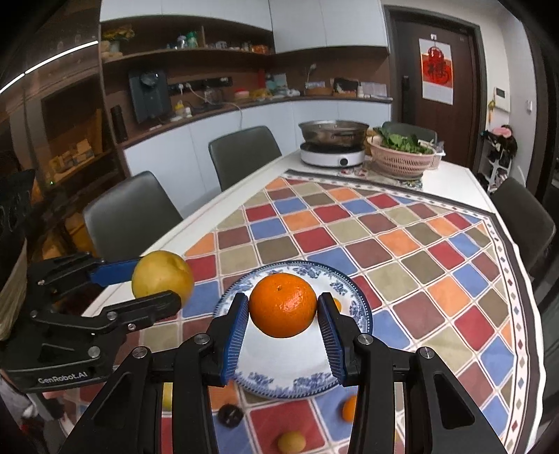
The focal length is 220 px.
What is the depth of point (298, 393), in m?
0.190
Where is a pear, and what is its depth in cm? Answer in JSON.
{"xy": [162, 276], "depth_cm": 12.8}
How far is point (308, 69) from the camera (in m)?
1.608
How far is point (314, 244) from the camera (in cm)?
40.3
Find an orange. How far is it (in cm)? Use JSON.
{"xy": [282, 305], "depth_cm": 11.0}
